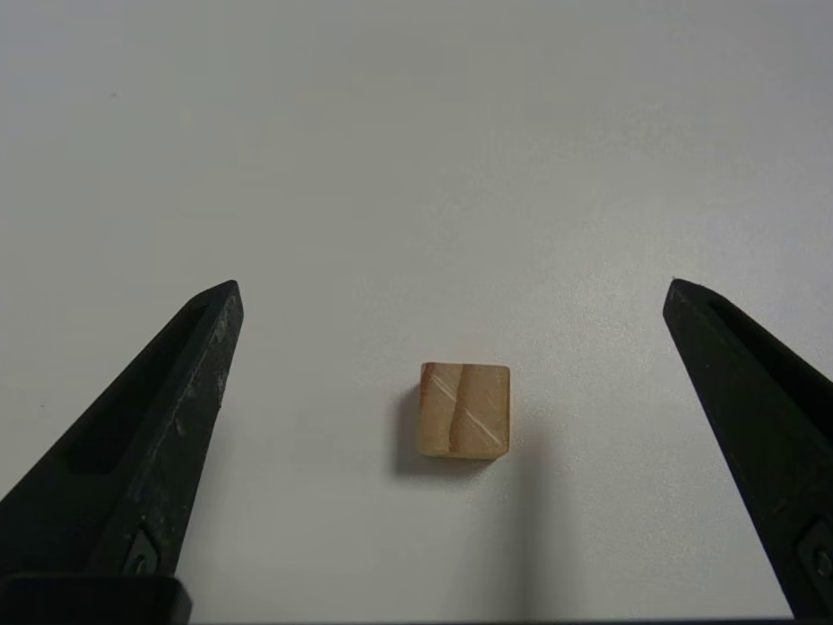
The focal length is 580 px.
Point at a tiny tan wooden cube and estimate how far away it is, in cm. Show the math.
Position in the image: (464, 394)
Edge pixels: (462, 457), (466, 364)
Apparent size = √((466 − 462)² + (457 − 364)²) = 93 px
Real size ≈ 2.5 cm
Distance from the camera = focal length × real size ÷ apparent size = 580 × 2.5 ÷ 93 = 15.6 cm
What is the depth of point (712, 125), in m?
0.211
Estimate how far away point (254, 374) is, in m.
0.192
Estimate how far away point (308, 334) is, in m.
0.195
